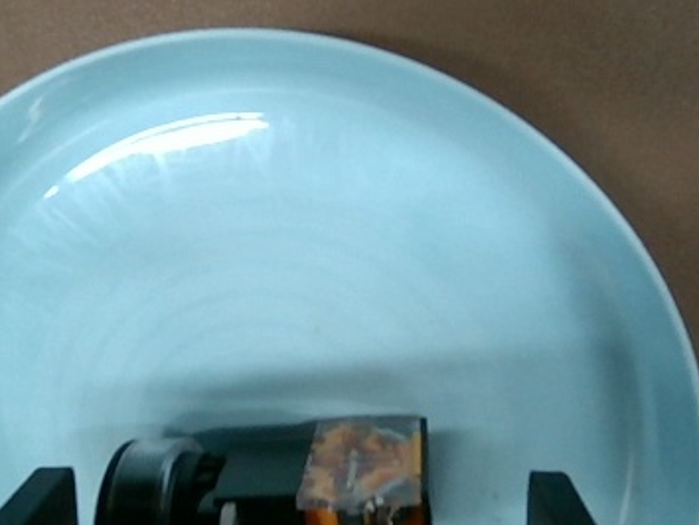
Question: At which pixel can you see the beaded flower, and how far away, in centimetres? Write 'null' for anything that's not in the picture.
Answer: null

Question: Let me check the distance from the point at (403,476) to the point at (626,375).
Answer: 5.1 centimetres.

